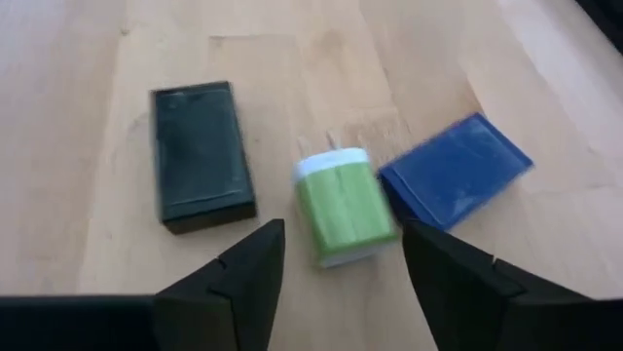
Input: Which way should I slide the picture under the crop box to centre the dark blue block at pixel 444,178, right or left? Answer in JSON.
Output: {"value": "left"}
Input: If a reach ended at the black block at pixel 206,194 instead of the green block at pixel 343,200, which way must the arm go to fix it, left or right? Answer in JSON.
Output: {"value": "right"}
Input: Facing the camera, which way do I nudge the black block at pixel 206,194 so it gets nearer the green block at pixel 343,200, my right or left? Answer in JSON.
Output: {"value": "left"}
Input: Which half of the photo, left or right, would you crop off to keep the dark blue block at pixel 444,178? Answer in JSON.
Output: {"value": "left"}
